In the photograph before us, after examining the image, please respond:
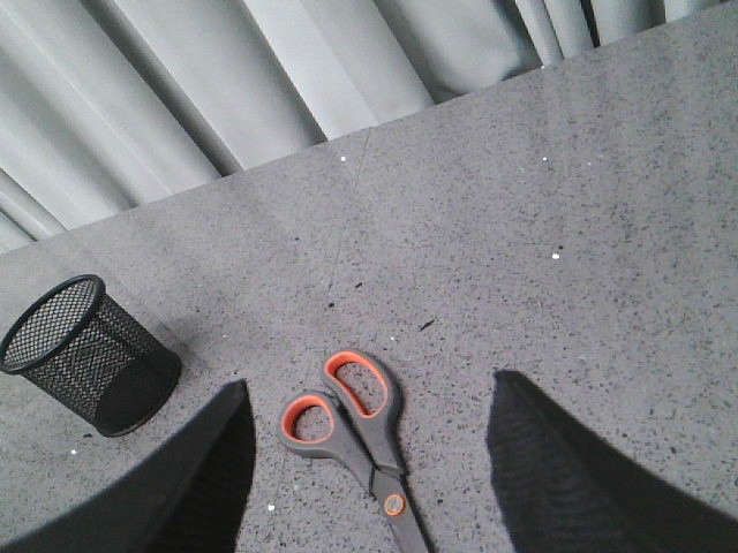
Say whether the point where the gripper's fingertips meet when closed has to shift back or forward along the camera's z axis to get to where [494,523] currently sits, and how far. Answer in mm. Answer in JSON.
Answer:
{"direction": "forward", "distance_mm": 152}

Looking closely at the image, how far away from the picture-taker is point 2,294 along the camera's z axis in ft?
2.456

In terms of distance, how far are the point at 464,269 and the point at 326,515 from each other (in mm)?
183

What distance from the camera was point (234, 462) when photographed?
0.096 metres

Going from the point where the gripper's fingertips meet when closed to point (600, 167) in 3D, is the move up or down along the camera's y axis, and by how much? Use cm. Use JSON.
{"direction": "up", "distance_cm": 10.1}

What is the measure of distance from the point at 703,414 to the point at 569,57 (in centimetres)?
38.2

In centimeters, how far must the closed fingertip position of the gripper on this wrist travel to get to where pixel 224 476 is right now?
3.6

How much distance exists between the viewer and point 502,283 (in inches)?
14.65

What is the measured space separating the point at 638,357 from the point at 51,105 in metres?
0.710

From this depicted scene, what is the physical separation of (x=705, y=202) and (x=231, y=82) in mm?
474

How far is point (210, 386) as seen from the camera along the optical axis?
1.414 feet

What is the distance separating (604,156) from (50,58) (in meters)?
0.569

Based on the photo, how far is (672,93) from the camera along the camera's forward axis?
0.430m

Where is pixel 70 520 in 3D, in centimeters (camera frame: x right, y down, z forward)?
(-3.6, 3.1, 6.8)

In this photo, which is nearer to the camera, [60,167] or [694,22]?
[694,22]

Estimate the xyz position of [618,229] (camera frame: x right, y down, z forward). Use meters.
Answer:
(0.155, -0.022, 0.360)

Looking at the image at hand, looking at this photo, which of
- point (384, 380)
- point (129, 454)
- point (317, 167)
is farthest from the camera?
point (317, 167)

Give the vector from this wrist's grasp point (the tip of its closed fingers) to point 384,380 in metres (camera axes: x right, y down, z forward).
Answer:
(0.006, 0.040, 0.230)

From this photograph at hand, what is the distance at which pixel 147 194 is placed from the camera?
29.84 inches

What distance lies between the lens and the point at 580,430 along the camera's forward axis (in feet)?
0.287

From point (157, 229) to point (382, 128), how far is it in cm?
29.7

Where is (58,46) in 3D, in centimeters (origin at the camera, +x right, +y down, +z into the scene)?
(-33.1, -22.9, 59.7)

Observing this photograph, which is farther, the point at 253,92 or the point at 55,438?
the point at 253,92

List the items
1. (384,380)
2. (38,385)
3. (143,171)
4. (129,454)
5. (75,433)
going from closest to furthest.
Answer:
1. (384,380)
2. (38,385)
3. (129,454)
4. (75,433)
5. (143,171)

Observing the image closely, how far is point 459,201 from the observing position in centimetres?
45.6

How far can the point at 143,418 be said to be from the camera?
1.416 ft

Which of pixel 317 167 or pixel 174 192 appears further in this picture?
pixel 174 192
